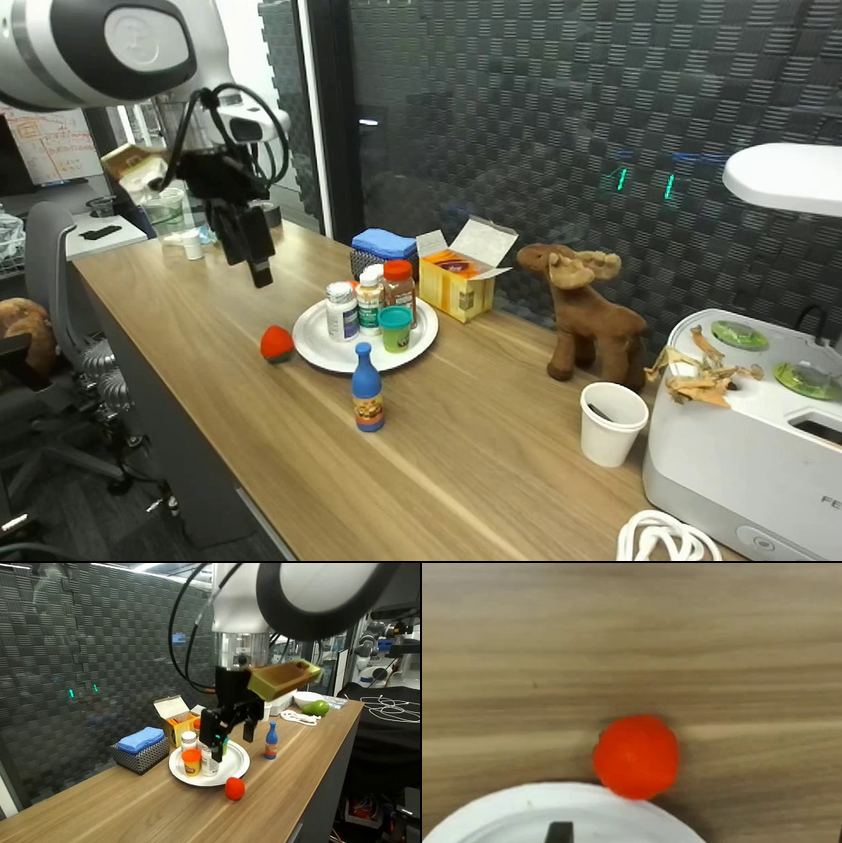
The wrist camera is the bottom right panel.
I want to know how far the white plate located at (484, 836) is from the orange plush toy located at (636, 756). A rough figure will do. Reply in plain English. Between the white plate located at (484, 836) and the orange plush toy located at (636, 756), the distance is 118 mm.
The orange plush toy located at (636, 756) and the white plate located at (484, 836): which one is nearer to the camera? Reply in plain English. The nearer to the camera, of the orange plush toy located at (636, 756) and the white plate located at (484, 836), is the orange plush toy.
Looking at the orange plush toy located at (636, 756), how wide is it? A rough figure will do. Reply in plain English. The orange plush toy located at (636, 756) is roughly 45 mm across.
